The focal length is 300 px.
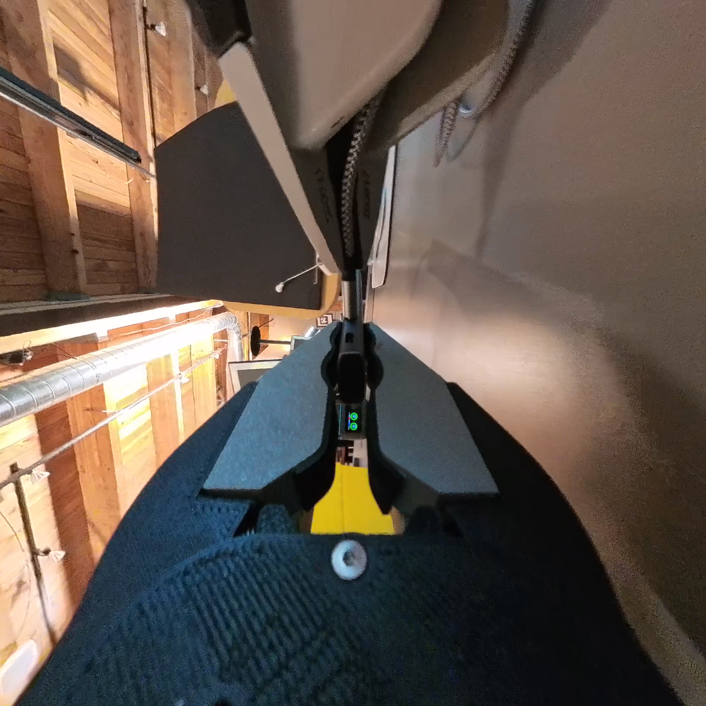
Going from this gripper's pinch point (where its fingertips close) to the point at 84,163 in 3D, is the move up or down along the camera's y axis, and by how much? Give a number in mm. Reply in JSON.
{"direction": "up", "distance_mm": 1903}

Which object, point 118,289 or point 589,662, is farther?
point 118,289

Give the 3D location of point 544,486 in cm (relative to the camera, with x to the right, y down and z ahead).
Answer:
(4.2, 2.9, 6.5)

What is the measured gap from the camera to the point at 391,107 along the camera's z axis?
3.65 inches

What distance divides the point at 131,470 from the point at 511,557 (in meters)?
5.092

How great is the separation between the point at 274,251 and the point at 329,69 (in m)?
0.377

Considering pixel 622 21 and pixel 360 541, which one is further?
pixel 622 21

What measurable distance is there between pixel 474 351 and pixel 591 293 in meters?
0.068

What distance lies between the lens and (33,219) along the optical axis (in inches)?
99.80

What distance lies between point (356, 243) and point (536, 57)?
9.6cm

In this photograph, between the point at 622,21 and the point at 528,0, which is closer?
the point at 622,21

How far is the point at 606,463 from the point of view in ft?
0.244

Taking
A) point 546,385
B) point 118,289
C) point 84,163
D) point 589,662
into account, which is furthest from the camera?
point 118,289

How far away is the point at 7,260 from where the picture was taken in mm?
2351

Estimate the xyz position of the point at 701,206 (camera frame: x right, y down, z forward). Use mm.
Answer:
(67, -28, 57)

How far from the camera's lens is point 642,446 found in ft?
0.216

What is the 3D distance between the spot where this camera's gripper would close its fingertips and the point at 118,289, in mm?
4474

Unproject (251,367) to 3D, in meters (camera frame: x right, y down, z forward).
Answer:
(-0.308, 0.045, 0.900)

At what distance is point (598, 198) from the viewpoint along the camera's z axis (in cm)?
8.0

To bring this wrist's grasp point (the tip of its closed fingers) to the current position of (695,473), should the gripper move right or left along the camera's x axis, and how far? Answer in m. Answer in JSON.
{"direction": "right", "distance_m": 0.065}

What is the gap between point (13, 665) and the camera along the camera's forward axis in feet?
7.102

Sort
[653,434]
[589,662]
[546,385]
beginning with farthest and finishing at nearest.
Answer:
[546,385] > [653,434] > [589,662]

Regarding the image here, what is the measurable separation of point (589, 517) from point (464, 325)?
10.1 centimetres

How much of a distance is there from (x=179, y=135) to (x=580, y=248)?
2.208 ft

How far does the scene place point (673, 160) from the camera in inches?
2.46

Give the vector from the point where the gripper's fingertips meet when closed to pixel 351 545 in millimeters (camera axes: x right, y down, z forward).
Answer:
(0, 49, -100)

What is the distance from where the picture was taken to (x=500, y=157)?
133 mm
